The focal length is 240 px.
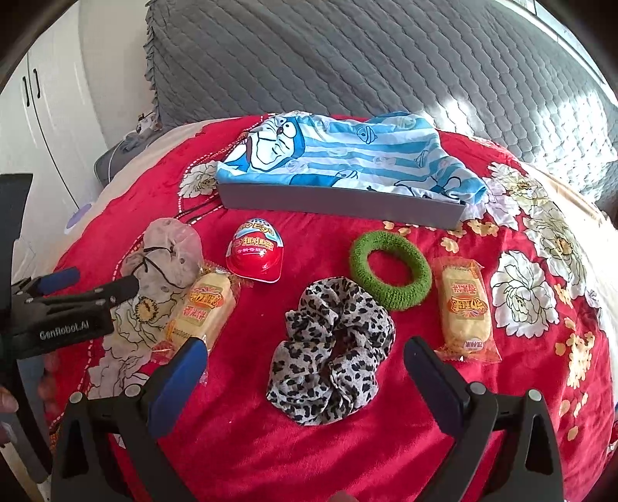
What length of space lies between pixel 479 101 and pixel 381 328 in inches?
28.33

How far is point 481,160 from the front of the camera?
337 mm

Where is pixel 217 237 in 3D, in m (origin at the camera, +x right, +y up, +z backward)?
(-0.105, 0.035, -0.262)

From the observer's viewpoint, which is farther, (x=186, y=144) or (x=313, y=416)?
(x=186, y=144)

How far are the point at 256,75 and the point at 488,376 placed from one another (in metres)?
0.796

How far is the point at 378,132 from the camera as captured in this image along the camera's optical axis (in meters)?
0.354

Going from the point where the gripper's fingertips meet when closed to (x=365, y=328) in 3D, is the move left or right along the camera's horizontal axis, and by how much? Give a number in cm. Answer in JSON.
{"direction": "right", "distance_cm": 3.8}

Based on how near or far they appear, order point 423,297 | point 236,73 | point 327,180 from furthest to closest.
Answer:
point 236,73 → point 327,180 → point 423,297

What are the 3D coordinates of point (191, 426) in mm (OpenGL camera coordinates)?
(-89, -121, -134)

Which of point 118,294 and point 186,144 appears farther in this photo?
point 186,144

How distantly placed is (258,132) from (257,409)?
14.53 inches

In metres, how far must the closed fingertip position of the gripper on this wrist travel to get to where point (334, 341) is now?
0.024

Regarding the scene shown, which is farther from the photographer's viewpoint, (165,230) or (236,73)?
(236,73)

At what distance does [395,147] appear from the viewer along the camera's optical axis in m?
0.358

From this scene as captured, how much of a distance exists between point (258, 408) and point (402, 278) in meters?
0.160

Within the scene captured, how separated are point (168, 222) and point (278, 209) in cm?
13.1

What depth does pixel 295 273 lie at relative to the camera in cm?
22.2

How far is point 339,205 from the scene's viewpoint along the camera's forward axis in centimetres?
26.0

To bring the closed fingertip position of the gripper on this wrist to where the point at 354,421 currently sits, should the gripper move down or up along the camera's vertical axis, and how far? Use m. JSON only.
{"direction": "down", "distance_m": 0.068}

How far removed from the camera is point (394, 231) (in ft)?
0.811

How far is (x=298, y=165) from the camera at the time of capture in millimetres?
338

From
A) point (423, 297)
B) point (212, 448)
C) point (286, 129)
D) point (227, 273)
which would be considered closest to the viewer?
point (212, 448)

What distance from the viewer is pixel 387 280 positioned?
203 mm

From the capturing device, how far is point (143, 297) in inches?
8.35

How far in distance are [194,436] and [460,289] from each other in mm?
238

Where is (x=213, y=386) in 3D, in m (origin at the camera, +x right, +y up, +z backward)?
(-0.073, -0.092, -0.157)

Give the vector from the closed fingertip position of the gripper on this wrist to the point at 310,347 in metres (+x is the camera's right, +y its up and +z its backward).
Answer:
(0.001, -0.011, -0.007)
